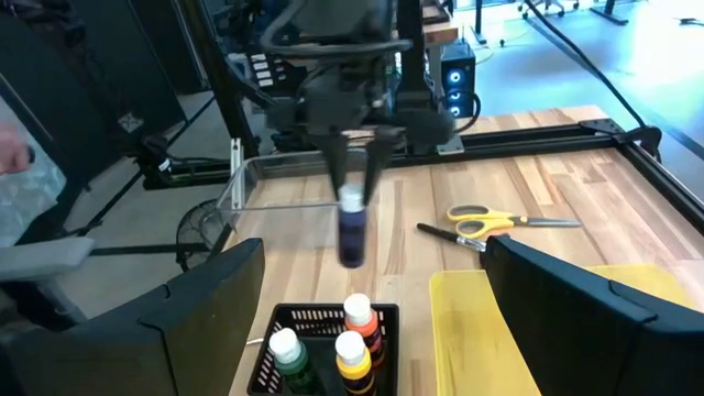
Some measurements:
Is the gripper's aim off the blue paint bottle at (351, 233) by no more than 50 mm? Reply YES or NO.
NO
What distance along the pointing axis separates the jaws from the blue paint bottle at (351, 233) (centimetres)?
24.8 cm
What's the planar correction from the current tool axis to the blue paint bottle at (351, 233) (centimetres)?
left 1.0 cm, down 11.6 cm
